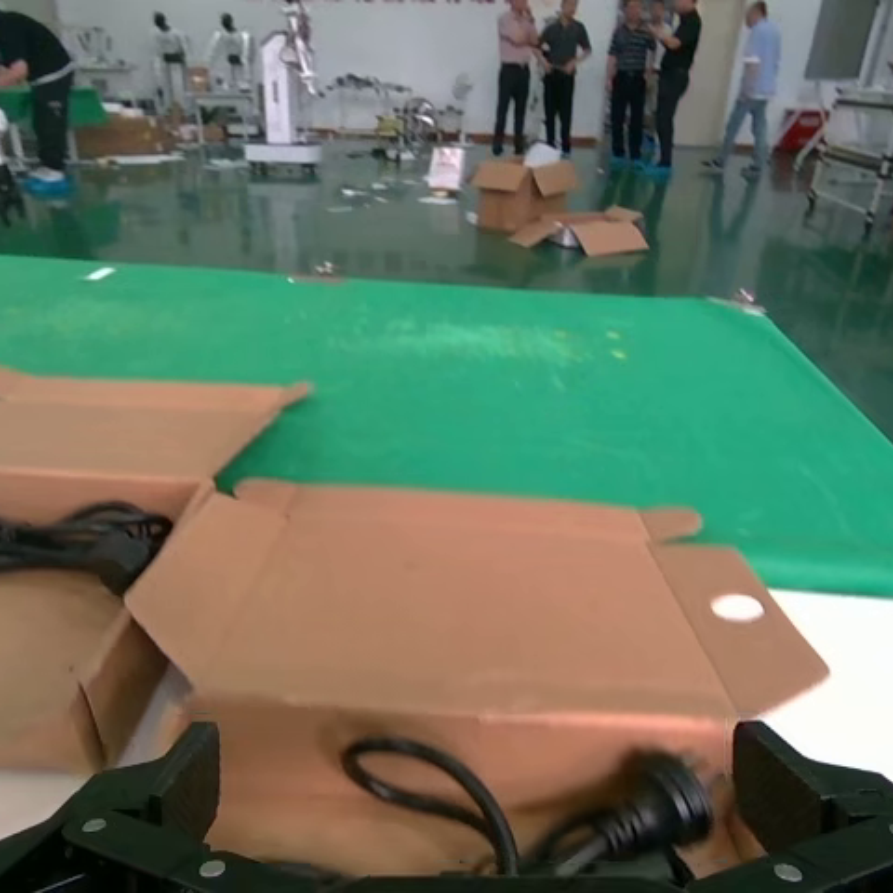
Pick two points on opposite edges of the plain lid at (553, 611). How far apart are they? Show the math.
Physical span: about 32.1 cm
Opposite edges: (138, 582), (793, 628)
Span in pixels = sqrt((793 - 138)^2 + (628 - 582)^2) = 657 px
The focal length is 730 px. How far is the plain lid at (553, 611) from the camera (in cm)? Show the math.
Distance = focal length * physical span / span in pixels = 730 * 32.1 / 657 = 35.7 cm
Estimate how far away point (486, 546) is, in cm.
43.5
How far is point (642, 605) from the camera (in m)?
0.384
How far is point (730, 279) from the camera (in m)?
3.144
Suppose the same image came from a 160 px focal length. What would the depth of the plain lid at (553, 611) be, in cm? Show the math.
Distance = focal length * physical span / span in pixels = 160 * 32.1 / 657 = 7.8 cm
